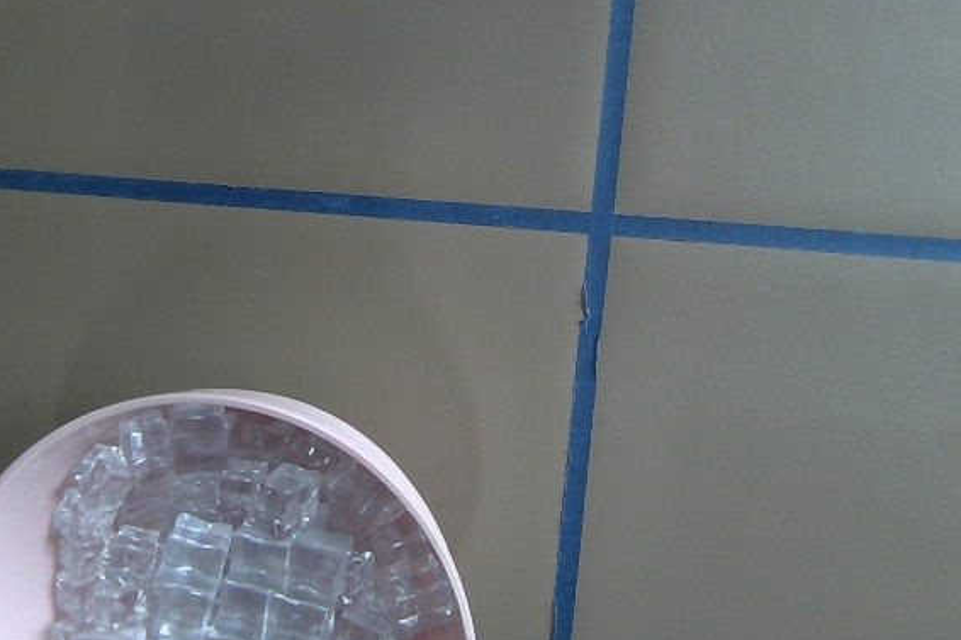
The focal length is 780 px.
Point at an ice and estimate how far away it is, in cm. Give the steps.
Position in the image: (201, 426)
Opposite edges: (170, 438), (228, 438)
Size in the image = 228 - 170 = 58 px
Physical size ≈ 2.4 cm
Distance = focal length × physical size / size in the image = 780 × 2.4 / 58 = 32.3 cm
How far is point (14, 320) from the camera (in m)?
0.384
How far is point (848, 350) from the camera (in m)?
0.355
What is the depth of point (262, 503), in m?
0.325
